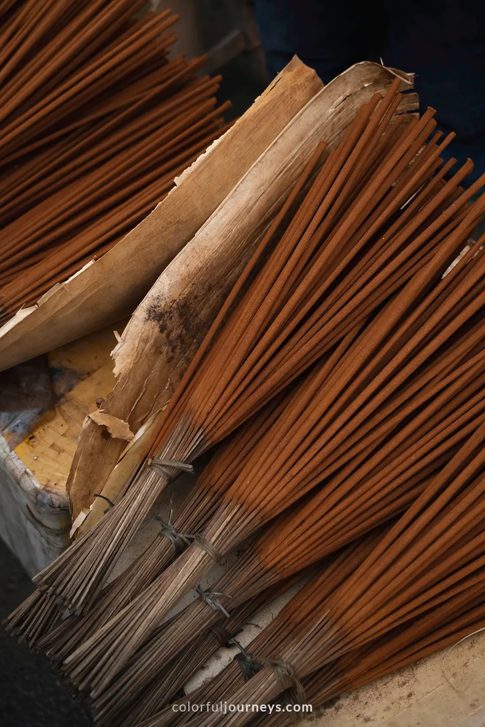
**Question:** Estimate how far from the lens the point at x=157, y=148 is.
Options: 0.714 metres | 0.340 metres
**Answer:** 0.714 metres

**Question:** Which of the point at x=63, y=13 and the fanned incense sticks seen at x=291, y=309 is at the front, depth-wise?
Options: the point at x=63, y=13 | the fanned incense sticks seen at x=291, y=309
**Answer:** the fanned incense sticks seen at x=291, y=309

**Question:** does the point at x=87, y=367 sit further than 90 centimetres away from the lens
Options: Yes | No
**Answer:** No

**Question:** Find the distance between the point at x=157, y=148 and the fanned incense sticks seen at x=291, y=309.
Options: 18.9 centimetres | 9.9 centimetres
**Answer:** 18.9 centimetres

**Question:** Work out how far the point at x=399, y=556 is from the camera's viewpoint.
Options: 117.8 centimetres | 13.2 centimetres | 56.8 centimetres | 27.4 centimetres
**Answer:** 56.8 centimetres

